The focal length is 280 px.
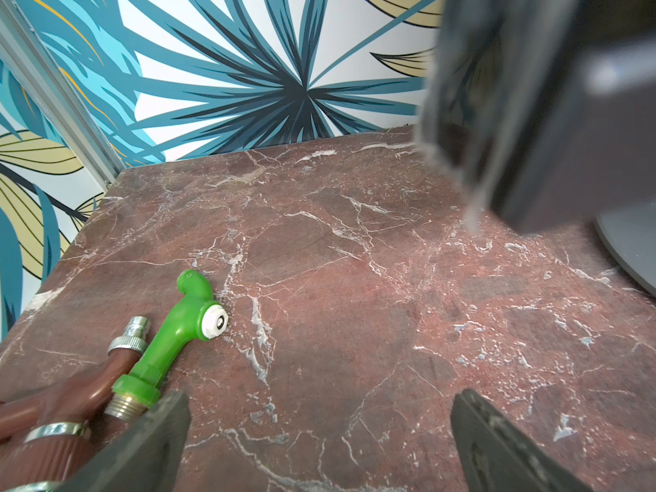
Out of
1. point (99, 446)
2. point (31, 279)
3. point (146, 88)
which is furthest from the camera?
point (146, 88)

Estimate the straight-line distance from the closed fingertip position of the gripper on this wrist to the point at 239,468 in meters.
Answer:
0.104

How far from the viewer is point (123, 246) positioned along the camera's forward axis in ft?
0.932

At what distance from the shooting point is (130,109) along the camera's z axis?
37.4cm

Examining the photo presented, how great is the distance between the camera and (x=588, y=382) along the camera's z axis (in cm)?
17.0

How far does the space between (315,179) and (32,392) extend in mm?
298

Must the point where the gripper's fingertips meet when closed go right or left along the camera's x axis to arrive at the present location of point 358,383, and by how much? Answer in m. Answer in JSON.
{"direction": "right", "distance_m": 0.023}

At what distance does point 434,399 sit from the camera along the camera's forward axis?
6.72 inches

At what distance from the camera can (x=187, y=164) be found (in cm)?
38.1

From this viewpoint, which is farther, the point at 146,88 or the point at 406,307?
the point at 146,88

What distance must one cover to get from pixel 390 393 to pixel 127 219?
32.8 centimetres

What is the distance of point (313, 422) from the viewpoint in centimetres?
16.8

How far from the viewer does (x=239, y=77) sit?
0.361m

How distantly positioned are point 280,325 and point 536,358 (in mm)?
173

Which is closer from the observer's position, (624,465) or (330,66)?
(624,465)

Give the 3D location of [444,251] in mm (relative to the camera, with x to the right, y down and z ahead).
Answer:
(102, 4, 244)

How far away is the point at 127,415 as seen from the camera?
16.6 centimetres

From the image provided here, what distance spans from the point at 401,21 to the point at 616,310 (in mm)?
349

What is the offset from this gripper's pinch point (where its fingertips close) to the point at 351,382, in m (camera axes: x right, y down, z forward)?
(0.018, 0.034, 0.086)

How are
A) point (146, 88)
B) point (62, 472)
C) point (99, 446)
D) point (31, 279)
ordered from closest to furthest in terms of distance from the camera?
point (62, 472), point (99, 446), point (31, 279), point (146, 88)

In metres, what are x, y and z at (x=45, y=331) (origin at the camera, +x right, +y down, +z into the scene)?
(-0.240, 0.067, 0.226)

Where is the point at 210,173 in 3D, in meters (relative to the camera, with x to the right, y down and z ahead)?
(-0.156, -0.091, 0.361)

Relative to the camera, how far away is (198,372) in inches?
7.59

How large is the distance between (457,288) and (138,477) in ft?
0.698

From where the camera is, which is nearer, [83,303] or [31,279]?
[83,303]

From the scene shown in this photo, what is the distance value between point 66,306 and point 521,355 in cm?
36.6

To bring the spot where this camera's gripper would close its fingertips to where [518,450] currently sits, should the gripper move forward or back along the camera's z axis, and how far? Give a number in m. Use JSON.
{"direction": "back", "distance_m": 0.027}
